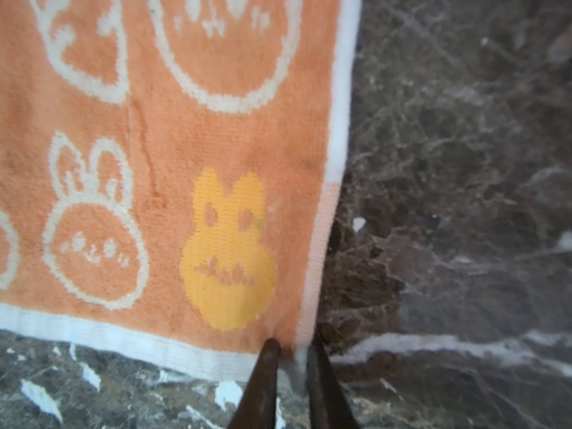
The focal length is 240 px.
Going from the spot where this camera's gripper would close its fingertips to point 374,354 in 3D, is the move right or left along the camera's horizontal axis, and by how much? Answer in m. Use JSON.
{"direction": "right", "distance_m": 0.033}

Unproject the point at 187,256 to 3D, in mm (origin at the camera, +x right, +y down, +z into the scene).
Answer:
(-39, 15, 96)

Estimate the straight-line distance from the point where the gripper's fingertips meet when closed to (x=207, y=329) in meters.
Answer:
0.035

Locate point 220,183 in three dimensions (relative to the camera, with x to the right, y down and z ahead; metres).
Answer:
(-0.024, -0.010, 0.088)

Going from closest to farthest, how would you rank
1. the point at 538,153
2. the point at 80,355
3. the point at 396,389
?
the point at 538,153
the point at 396,389
the point at 80,355

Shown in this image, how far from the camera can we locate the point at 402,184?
7.9cm

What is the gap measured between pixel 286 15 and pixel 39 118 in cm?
10.1

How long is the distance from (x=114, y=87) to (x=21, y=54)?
40mm

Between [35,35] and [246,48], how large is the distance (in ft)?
0.264

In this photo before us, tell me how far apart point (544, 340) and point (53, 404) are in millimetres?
223

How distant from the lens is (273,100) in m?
0.080

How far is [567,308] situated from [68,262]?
0.625 ft

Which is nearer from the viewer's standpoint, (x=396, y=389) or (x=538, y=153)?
(x=538, y=153)

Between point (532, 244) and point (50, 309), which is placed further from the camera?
point (50, 309)

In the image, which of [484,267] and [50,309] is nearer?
[484,267]

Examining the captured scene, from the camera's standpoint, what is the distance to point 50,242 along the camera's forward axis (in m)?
0.107

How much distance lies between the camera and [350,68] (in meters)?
0.076

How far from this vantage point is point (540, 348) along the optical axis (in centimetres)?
8.0

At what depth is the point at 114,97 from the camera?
0.294 ft

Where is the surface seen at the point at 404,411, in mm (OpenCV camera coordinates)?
(48, 74, 94)

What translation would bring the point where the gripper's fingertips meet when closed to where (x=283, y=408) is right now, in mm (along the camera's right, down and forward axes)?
(-3, 28, 10)

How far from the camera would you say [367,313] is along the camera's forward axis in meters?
0.090

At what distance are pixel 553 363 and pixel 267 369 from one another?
99mm

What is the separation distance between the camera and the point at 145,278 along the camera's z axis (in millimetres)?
101

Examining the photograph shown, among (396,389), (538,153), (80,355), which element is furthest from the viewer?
(80,355)

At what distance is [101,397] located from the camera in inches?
4.82

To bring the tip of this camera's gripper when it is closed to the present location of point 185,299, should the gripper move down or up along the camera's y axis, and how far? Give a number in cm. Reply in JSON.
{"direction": "up", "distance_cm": 1.8}
